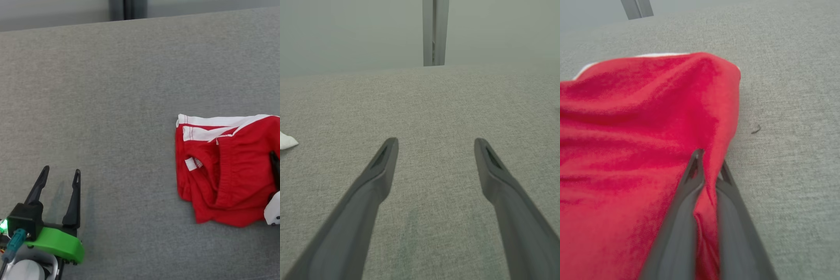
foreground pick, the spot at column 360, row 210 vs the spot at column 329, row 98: the spot at column 360, row 210
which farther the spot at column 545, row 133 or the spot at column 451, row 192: the spot at column 545, row 133
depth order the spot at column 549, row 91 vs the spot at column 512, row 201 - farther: the spot at column 549, row 91
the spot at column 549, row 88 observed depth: 27.7 cm
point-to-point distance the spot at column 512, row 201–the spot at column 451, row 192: 8.8 cm
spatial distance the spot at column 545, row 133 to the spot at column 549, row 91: 10.9 cm
